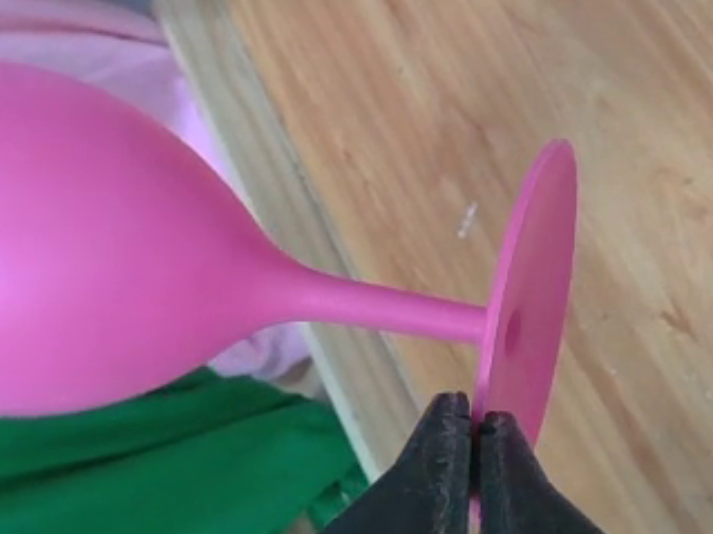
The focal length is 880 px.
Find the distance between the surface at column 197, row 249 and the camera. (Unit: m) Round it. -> 0.18 m
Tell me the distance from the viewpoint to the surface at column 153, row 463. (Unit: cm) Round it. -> 54 cm
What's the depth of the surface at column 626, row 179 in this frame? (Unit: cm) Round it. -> 41 cm
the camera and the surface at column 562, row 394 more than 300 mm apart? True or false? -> True
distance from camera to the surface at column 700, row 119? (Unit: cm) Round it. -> 36 cm
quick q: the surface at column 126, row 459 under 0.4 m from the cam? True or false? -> False
